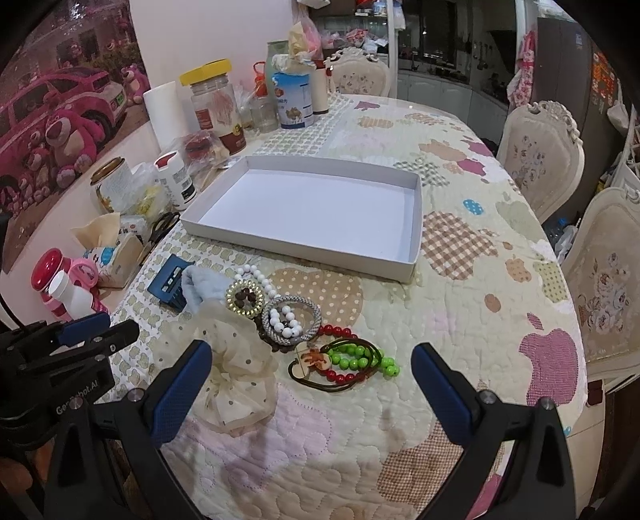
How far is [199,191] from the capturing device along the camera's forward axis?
17.44 inches

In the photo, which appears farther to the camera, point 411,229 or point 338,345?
point 411,229

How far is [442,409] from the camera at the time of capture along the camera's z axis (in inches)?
2.96

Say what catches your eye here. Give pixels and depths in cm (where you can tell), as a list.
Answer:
- gold ring (245,297)
- silver bangle (291,317)
- cream dotted scrunchie (236,368): 19.2 cm
- pale blue fluffy scrunchie (197,288): 23.9 cm
- white tray (414,223)
- white bead string (256,276)

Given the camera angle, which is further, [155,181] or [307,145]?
[307,145]

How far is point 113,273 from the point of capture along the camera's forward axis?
0.294m

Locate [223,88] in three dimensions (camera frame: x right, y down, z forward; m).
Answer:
(-0.199, -0.431, 0.424)

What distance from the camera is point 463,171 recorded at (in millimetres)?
420

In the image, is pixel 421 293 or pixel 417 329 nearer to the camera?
pixel 417 329

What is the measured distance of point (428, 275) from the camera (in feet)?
0.894

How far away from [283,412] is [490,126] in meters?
3.055

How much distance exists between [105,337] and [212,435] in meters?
0.138

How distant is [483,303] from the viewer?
239mm

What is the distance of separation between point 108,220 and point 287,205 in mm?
305

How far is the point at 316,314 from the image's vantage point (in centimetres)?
24.3

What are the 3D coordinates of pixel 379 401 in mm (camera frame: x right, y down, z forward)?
(65, 117, 195)

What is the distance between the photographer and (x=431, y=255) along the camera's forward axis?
290mm

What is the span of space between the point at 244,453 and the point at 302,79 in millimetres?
750
